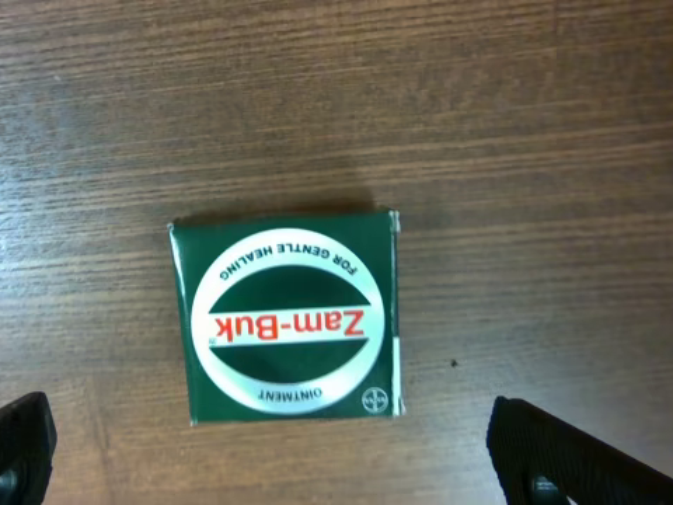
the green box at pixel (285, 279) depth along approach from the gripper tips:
1.6 in
